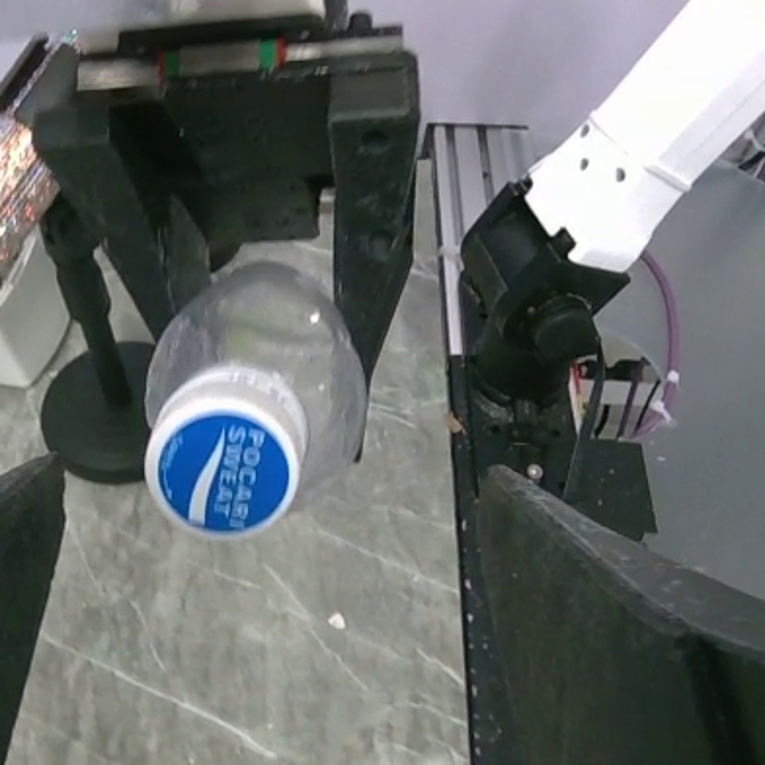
Question: How far does the cap at [231, 467] lie from the point of view of this shot?
Answer: 0.141 metres.

Question: The cap at [231, 467], left or right of the fingertips, and how much?
Answer: Left by 0.007 metres.

